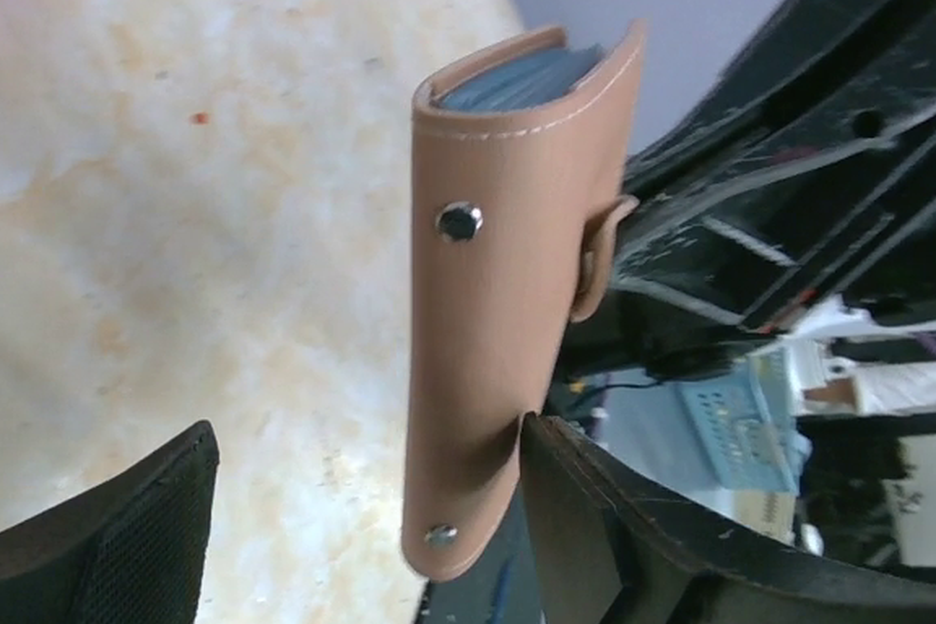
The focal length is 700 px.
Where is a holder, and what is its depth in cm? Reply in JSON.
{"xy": [507, 278], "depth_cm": 11.9}
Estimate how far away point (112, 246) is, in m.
0.245
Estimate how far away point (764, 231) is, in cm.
20.7
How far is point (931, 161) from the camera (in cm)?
19.9
